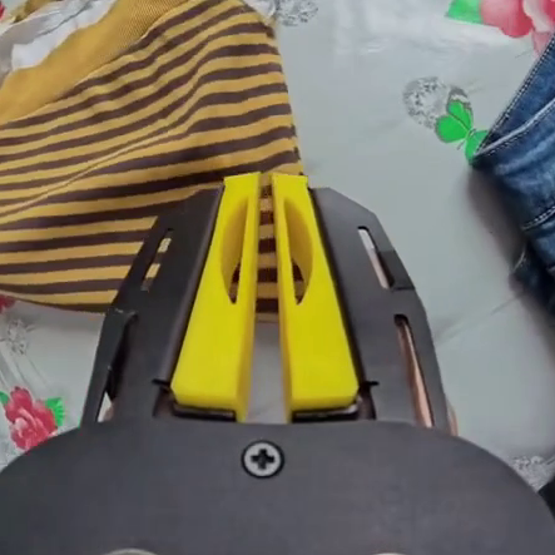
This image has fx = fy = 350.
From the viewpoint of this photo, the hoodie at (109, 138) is 207 mm away.
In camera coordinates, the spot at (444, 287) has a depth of 184 mm.
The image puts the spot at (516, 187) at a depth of 149 mm.
